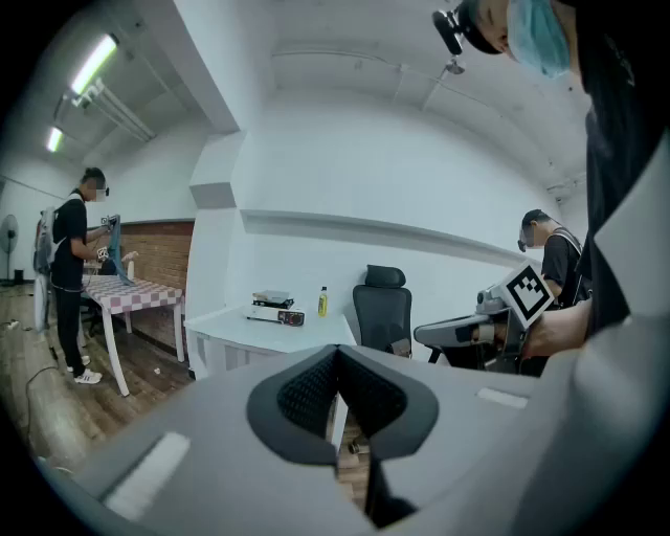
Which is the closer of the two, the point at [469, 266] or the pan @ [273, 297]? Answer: Closer: the pan @ [273, 297]
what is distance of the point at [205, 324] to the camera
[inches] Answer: 22.6 inches from the camera.
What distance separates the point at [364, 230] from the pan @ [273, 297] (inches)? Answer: I get 33.2 inches.
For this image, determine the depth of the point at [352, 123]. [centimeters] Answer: 112.3 centimeters or so.
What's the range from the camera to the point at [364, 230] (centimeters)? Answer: The depth is 122.9 centimeters.
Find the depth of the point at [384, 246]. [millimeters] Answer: That's 1231 millimeters.
